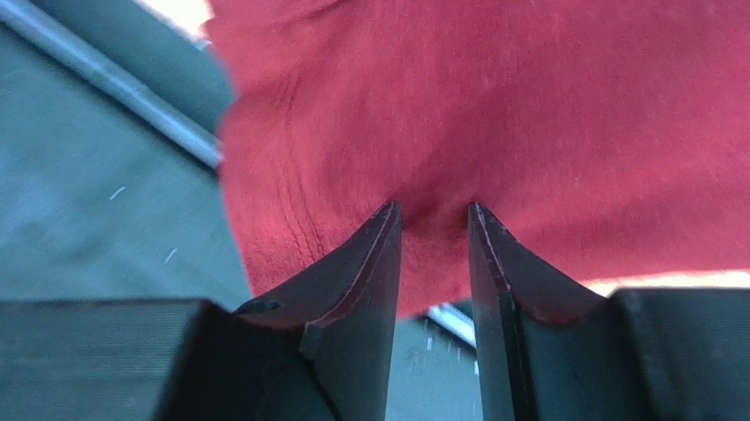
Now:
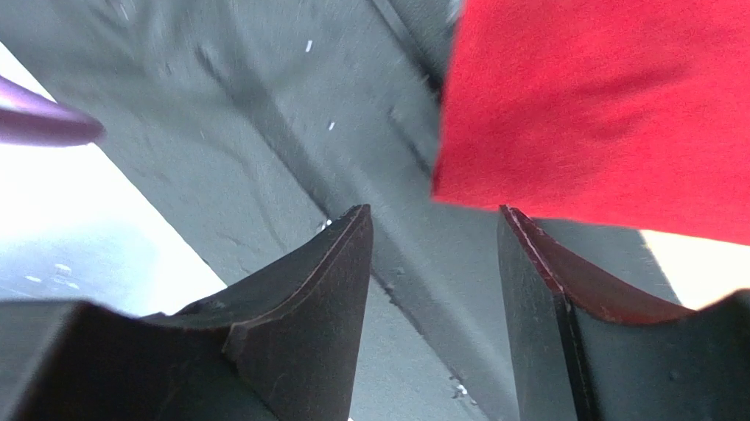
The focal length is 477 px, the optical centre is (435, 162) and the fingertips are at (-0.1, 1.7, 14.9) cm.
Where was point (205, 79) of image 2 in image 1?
[34, 251]
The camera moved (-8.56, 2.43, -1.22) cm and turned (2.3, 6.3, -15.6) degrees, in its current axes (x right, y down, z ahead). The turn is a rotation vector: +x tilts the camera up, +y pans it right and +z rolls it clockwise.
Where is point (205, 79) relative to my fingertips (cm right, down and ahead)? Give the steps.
Match in image 1: (34, 251)
Lens distortion: small
With the camera's turn undone = (34, 251) rotated by (-2.3, -6.3, 15.6) degrees = (-80, 150)
Shift in x = -80 - 205 = -285 px
Pixels from centre = -80 - 435 = -515 px
Depth = (focal length · move right - pixels from centre · move ahead) / shift = (477 · (-8.56) - (-515) · (-1.22)) / (-285) = (-4083.12 - 628.3) / (-285) = -4711.42 / (-285) = 16.5 cm
Right of the camera = (x - centre x) · depth / focal length = (205 - 435) · 16.5 / 477 = -8.0 cm
Down from the camera = (y - centre y) · depth / focal length = (79 - 162) · 16.5 / 477 = -2.9 cm
Offset = (right, down, depth) - fingertips = (-8.0, -2.9, 16.5) - (-0.1, 1.7, 14.9) = (-7.9, -4.6, 1.6) cm
Would the fingertips close on that exact spot? no
